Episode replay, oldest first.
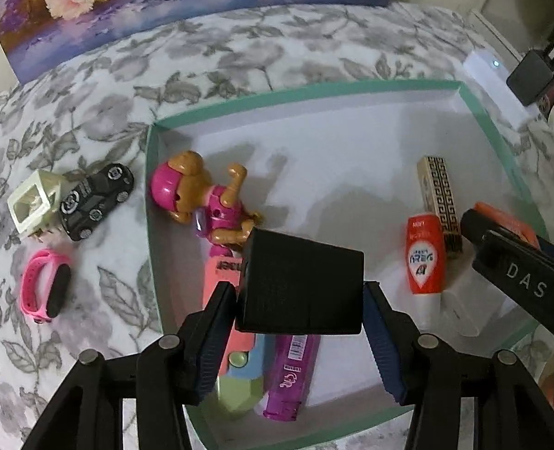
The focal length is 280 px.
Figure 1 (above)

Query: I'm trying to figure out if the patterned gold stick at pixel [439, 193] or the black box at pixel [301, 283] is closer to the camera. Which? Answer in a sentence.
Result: The black box is closest.
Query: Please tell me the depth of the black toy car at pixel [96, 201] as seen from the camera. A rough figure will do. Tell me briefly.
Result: Roughly 18 cm.
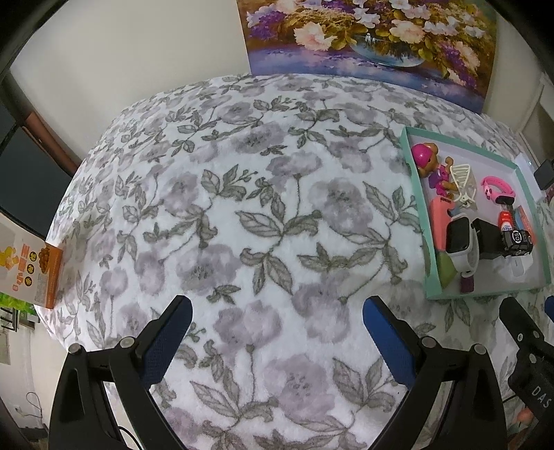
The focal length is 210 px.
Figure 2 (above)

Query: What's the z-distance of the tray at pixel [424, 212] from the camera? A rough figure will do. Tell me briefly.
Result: Looks like 19 cm.
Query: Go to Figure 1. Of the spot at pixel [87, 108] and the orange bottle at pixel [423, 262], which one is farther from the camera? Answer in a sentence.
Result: The spot at pixel [87, 108] is the more distant one.
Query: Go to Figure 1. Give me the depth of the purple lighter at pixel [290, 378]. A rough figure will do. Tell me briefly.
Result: Roughly 15 cm.
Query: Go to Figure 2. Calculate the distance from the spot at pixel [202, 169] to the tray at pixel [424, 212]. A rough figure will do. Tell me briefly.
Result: Roughly 29 cm.
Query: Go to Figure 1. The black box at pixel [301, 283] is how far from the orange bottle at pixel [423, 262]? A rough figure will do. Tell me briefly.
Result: Straight line: 10 cm.
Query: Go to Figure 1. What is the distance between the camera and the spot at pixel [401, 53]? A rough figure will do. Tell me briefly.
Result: 26 cm, roughly.
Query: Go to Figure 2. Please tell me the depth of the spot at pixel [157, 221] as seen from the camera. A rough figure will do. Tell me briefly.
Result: 26 cm, roughly.
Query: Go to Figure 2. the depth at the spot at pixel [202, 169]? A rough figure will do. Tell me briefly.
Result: Estimated at 28 cm.
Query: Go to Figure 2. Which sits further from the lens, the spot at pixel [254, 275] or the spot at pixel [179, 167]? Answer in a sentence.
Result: The spot at pixel [179, 167] is further away.
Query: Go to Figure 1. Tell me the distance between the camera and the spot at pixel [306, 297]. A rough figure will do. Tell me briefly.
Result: Looks like 11 cm.
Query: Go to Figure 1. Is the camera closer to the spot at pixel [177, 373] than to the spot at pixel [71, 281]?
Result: yes
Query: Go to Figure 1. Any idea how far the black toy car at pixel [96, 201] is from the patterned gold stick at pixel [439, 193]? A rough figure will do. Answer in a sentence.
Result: The distance is about 26 cm.
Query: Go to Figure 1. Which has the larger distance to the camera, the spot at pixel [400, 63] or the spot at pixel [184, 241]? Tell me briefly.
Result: the spot at pixel [400, 63]
